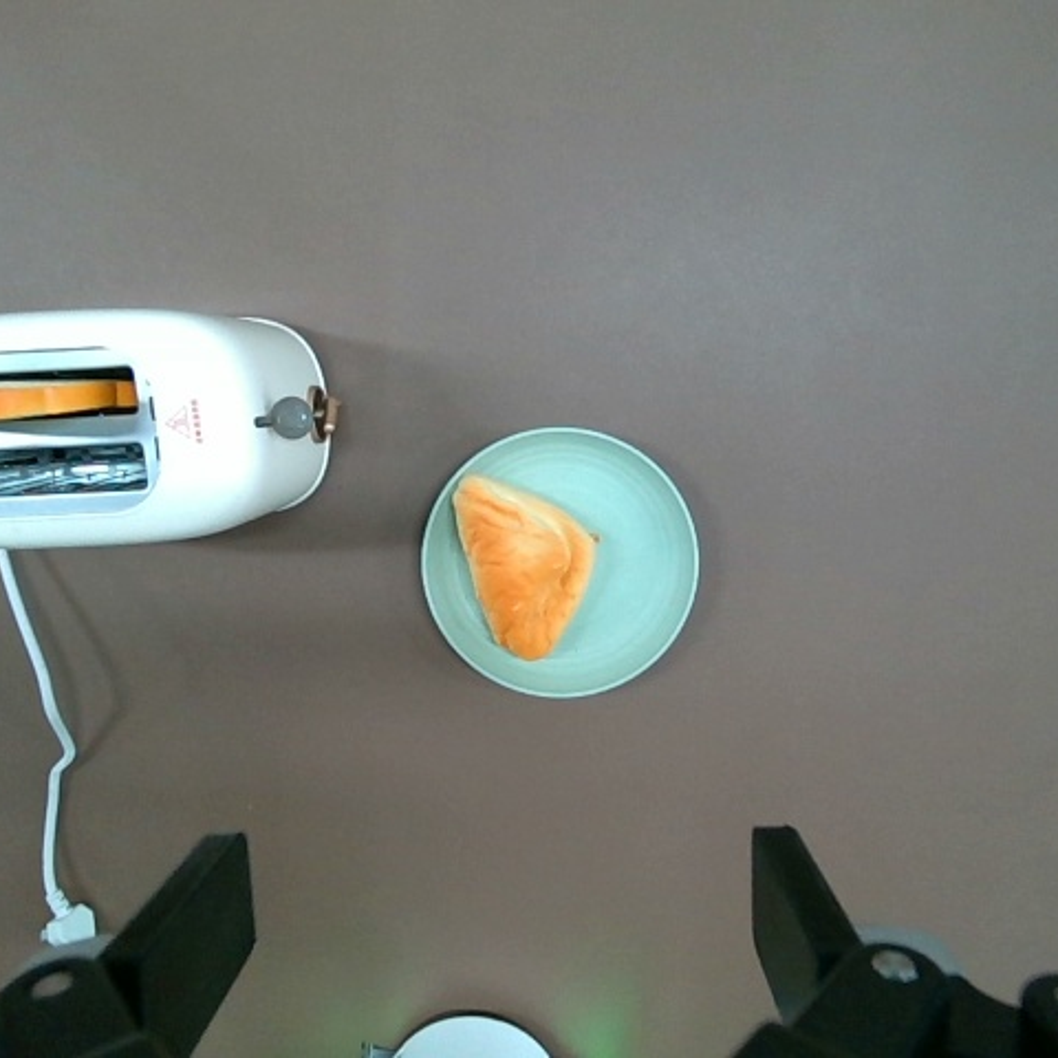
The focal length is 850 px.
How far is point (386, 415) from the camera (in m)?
0.619
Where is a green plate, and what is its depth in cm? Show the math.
Position in the image: (633, 611)
Endpoints: (422, 563), (697, 563)
Size in the image = 697 - 422 = 275 px
Real size ≈ 20.0 cm
Depth = focal length * real size / size in the image = 850 * 20.0 / 275 = 61.8 cm
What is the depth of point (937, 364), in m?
0.612
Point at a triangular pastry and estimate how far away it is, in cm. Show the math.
Position in the image: (532, 552)
Endpoints: (461, 543), (581, 603)
Size in the image = sqrt((581 - 461)^2 + (603 - 543)^2) = 134 px
Real size ≈ 9.7 cm
Depth = focal length * real size / size in the image = 850 * 9.7 / 134 = 61.5 cm
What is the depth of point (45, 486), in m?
0.492
